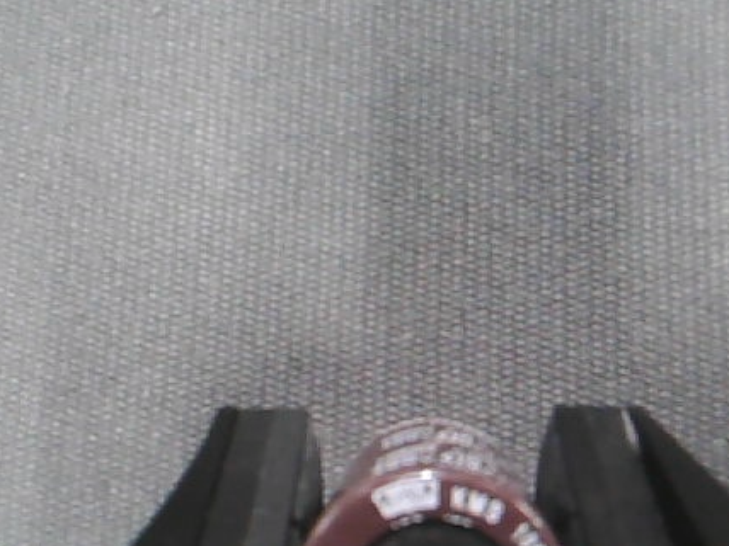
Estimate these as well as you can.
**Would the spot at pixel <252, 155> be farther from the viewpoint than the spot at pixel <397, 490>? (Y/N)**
Y

